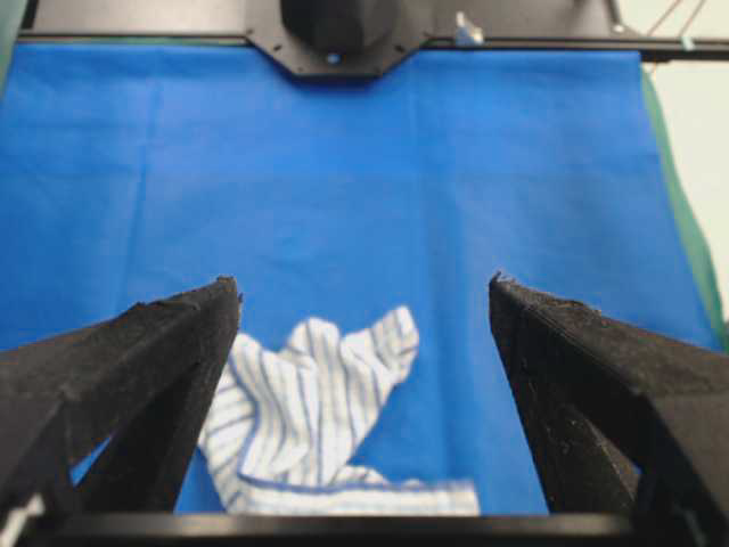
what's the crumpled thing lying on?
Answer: a blue cover or sheet
What is the depth value of the spot at (309, 423), in cm? Roughly is fine.
Answer: Approx. 57 cm
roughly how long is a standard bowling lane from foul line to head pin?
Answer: about 18 m (60 ft)
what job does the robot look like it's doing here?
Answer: It seems to be picking up or folding a crumpled piece of cloth.
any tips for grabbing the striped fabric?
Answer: Pinch a raised fold or a corner and lift slowly so it doesn't slip or bunch up more.
